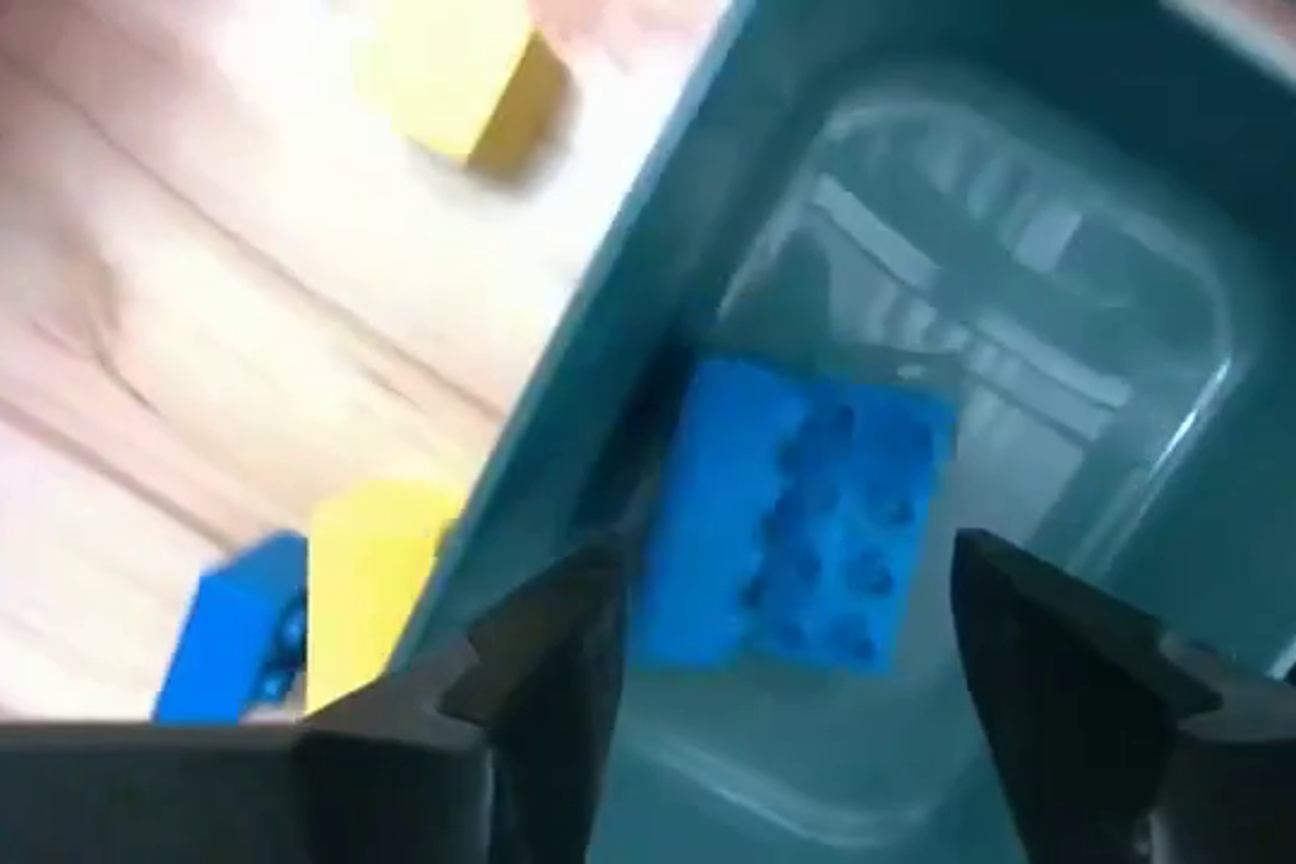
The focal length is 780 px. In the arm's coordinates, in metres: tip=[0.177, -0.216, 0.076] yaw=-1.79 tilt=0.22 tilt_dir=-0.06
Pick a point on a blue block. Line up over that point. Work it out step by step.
Blue block: pixel (807, 514)
Where the gripper would land: (769, 492)
Gap right in the picture: about 0.009 m
Gap up in the picture: about -0.006 m
Picture right, in the arm's axes = (cos(yaw), sin(yaw)) = (cos(-1.79), sin(-1.79)) = (-0.217, -0.976)
Picture up, in the arm's axes = (-sin(yaw), cos(yaw)) = (0.976, -0.217)
Move = gap right * picture right + gap up * picture up = 0.009 * (-0.217, -0.976) + (-0.006) * (0.976, -0.217) = (-0.008, -0.007) m
New position = tip + move = (0.177, -0.216) + (-0.008, -0.007) = (0.169, -0.223) m
Length of the move = sqrt((-0.008)^2 + (-0.007)^2) = 0.011 m
Lined up to begin with (within 0.02 m)? 0.011 < 0.02, so yes
